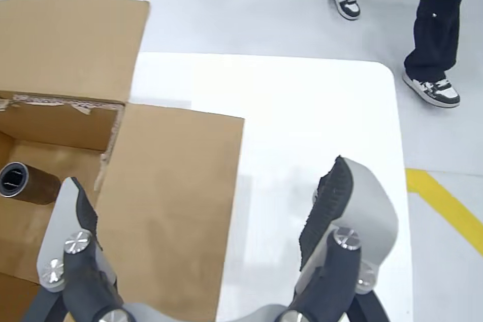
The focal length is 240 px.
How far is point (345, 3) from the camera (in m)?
1.26
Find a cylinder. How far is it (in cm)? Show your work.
Pixel: (26, 184)
Edge pixels: (22, 200), (33, 167)
Size in pixels = sqrt((33 - 22)^2 + (200 - 167)^2) = 35 px
Actual size: about 4.8 cm
Depth = focal length * actual size / size in pixels = 240 * 4.8 / 35 = 32.9 cm
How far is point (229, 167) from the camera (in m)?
0.21
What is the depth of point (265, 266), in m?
0.33
